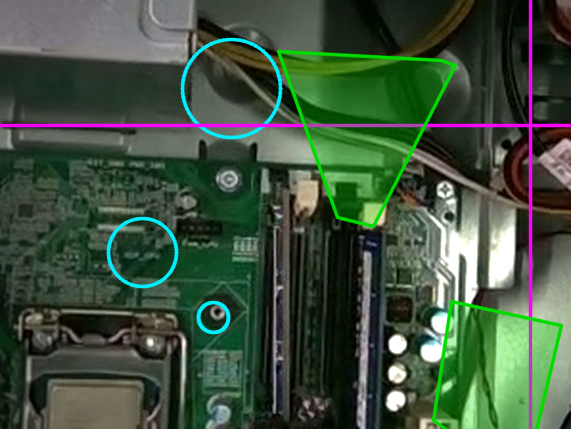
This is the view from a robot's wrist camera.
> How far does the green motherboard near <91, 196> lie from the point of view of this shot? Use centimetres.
around 24.5 cm
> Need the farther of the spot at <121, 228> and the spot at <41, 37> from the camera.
the spot at <121, 228>
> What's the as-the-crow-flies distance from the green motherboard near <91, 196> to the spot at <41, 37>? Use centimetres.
around 14.4 cm
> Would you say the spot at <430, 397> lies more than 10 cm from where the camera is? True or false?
true
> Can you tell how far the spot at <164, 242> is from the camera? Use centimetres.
around 24.8 cm
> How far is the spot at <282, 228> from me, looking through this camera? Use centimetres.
around 24.8 cm
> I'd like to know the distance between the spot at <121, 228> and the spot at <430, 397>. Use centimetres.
around 11.4 cm
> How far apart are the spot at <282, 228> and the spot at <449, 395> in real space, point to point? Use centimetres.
around 7.8 cm
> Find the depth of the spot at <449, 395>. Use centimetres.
around 25.9 cm
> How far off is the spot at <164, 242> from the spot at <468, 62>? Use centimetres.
around 12.4 cm
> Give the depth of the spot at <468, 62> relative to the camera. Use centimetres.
around 26.9 cm
